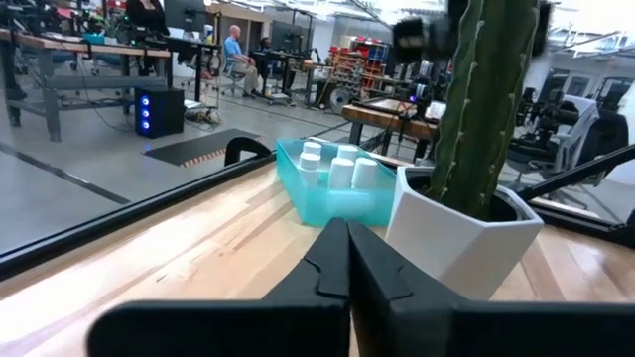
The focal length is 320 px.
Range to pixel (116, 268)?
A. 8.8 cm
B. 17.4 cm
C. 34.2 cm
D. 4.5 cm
C.
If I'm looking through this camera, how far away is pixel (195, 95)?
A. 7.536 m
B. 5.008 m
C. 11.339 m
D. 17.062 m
B.
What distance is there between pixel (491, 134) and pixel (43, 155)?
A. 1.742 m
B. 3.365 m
B.
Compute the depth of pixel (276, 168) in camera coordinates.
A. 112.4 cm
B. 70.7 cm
B.
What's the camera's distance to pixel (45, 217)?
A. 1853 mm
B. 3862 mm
A.
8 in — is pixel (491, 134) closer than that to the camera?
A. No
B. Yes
A.
